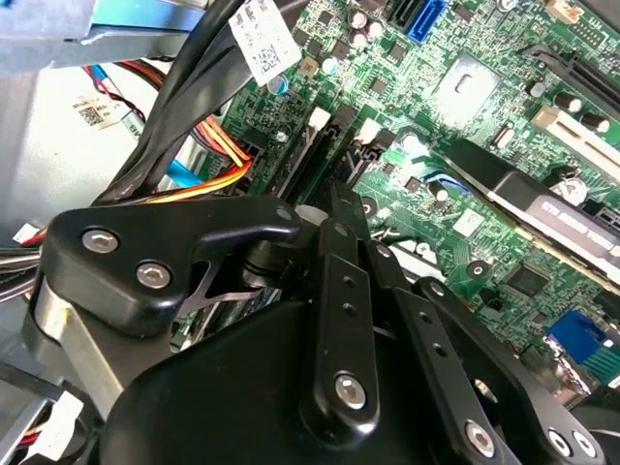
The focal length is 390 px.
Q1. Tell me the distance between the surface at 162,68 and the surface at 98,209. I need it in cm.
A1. 6.2 cm

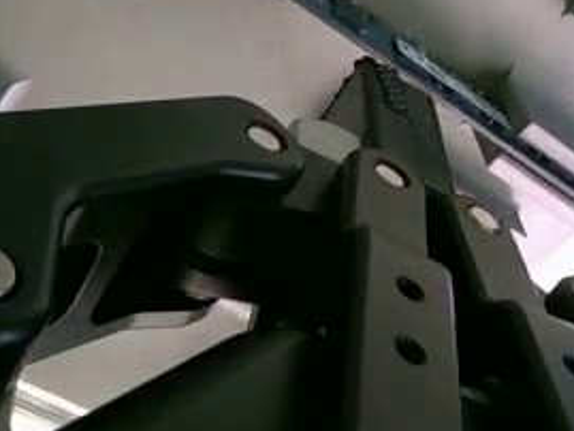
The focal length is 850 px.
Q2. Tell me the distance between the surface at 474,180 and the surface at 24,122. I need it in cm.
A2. 14.2 cm

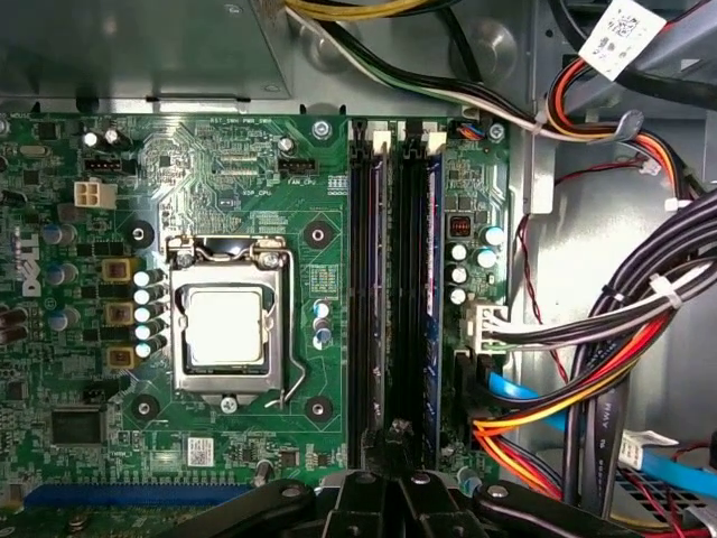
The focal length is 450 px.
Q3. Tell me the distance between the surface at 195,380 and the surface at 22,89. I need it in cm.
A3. 14.0 cm

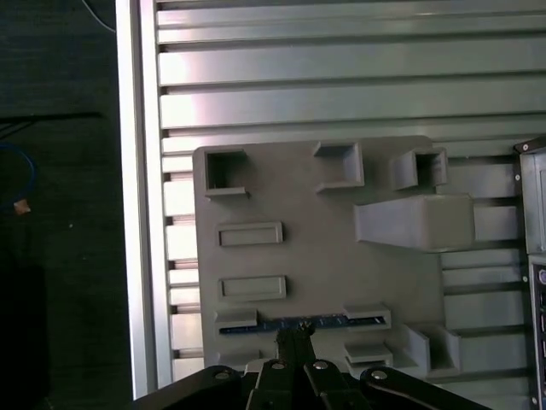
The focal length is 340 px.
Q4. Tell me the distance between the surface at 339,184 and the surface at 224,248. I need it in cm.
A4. 11.4 cm

